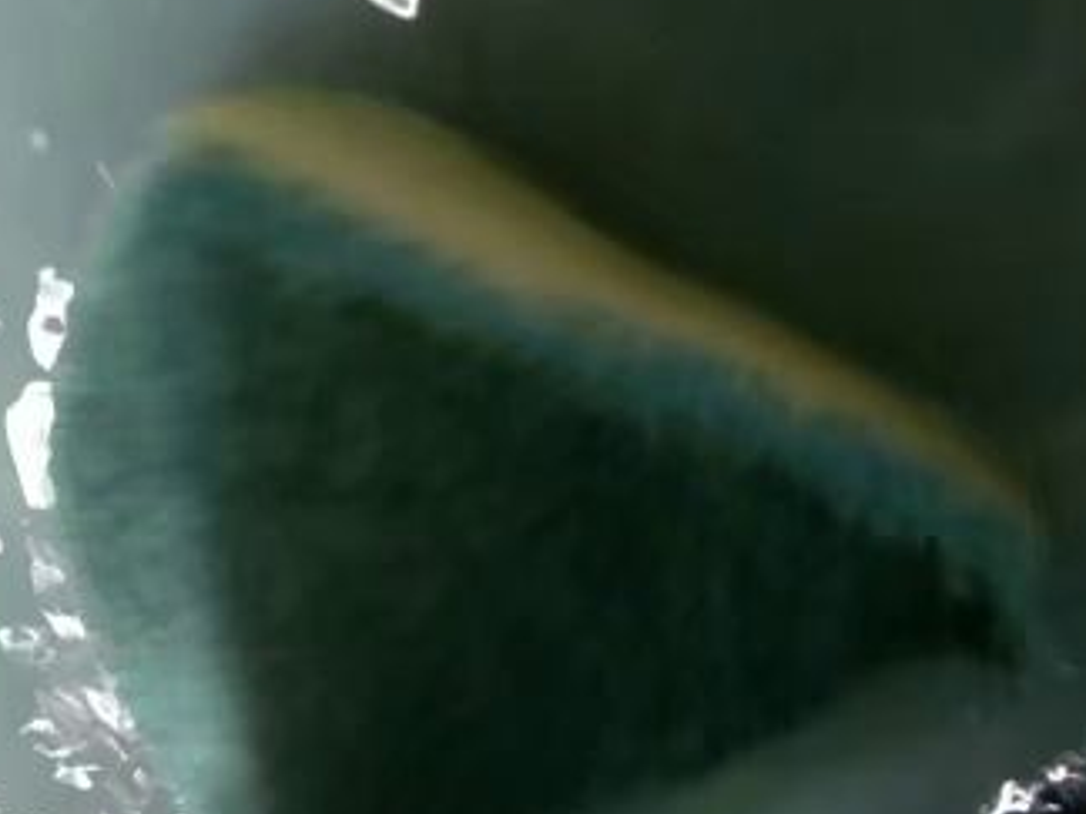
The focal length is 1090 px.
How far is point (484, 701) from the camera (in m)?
0.089
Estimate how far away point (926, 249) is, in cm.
7.4
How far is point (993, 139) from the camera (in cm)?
7.0
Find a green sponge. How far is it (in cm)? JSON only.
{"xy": [511, 527], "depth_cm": 8.4}
